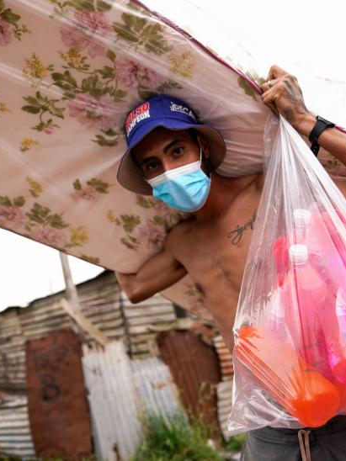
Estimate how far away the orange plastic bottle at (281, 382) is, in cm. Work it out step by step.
Edges: (240, 327), (331, 418)
Real size: about 30.0 cm
Apparent size = sqrt((331 - 240)^2 + (418 - 327)^2) = 129 px
Focal length: about 460 px
Distance = focal length * real size / apparent size = 460 * 30.0 / 129 = 107.0 cm
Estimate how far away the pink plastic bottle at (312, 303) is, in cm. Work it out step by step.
Edges: (305, 244), (313, 369)
Real size: about 29.9 cm
Apparent size = sqrt((313 - 305)^2 + (369 - 244)^2) = 125 px
Distance = focal length * real size / apparent size = 460 * 29.9 / 125 = 110.0 cm
